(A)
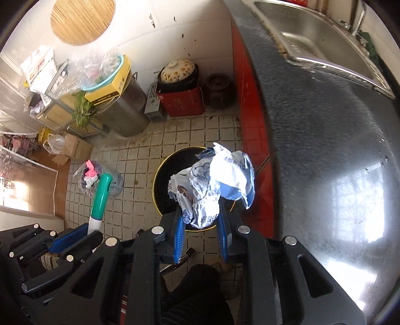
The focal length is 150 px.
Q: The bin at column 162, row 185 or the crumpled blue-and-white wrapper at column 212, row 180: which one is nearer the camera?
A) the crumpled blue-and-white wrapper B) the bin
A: A
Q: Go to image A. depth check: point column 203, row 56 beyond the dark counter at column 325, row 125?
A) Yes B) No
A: A
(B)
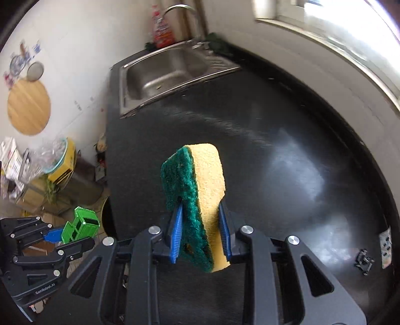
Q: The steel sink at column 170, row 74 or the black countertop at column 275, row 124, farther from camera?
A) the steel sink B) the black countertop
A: A
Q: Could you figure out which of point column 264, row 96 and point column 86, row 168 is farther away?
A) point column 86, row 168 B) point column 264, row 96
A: A
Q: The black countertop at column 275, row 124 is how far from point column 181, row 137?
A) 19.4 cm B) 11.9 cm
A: A
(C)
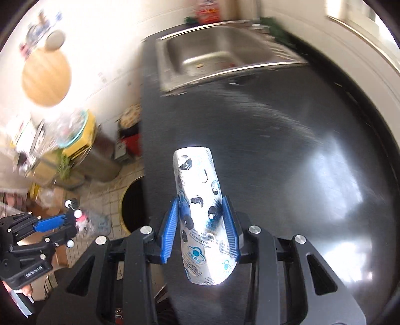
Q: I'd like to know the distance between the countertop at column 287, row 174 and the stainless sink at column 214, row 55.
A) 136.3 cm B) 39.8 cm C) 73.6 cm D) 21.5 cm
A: C
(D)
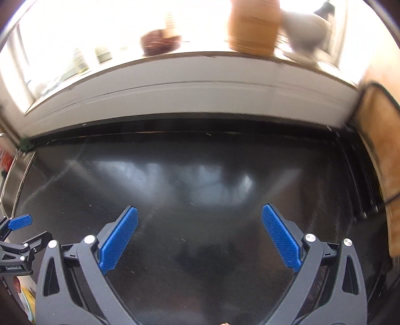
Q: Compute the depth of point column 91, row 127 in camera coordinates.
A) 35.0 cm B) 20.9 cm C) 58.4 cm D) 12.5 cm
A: A
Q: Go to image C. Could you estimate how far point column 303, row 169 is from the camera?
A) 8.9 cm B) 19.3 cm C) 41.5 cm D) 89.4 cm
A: B
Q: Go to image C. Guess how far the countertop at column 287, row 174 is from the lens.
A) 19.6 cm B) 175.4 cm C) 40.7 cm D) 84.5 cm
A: A
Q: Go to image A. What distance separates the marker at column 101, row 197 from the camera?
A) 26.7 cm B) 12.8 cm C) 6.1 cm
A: B
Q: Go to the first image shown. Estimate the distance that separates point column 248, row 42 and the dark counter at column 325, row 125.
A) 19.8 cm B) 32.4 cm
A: A
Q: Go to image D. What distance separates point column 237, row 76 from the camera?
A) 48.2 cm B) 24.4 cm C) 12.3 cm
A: B
